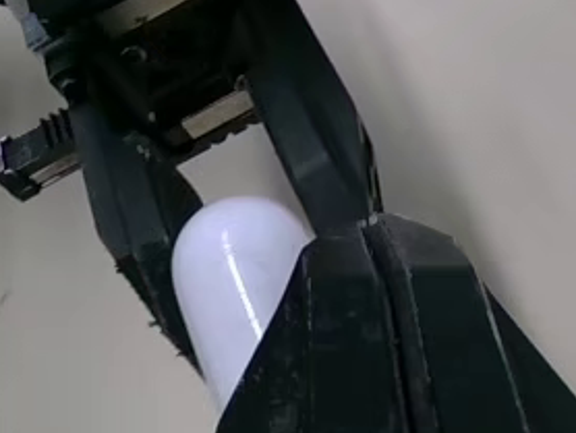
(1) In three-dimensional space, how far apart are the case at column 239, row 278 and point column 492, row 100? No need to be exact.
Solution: The distance is about 20 cm.
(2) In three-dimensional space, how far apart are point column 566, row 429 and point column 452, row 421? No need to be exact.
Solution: The distance is about 1 cm.
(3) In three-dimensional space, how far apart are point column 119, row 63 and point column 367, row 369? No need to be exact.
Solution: The distance is about 11 cm.
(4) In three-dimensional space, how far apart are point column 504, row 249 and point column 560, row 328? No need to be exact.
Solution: The distance is about 3 cm.
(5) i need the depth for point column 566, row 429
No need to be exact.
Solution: The camera is 6 cm from point column 566, row 429.
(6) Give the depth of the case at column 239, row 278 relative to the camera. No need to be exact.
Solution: I'd say 10 cm.
